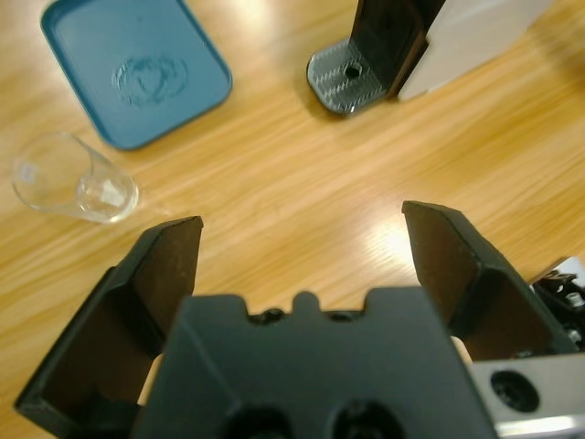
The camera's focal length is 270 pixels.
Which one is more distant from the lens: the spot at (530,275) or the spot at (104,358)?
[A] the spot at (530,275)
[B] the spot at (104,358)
[A] the spot at (530,275)
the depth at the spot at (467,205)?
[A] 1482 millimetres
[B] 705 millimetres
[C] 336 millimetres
[C] 336 millimetres
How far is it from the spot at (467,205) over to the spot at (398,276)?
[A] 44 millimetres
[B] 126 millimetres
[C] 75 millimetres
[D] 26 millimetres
[B] 126 millimetres
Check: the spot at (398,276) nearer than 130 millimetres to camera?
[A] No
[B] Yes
[A] No
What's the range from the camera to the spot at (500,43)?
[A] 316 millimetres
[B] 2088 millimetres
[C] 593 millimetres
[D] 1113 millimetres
[A] 316 millimetres
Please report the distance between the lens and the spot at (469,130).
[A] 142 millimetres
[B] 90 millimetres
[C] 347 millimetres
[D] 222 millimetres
[C] 347 millimetres
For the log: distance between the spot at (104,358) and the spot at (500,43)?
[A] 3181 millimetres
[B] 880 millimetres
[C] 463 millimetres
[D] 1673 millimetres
[C] 463 millimetres
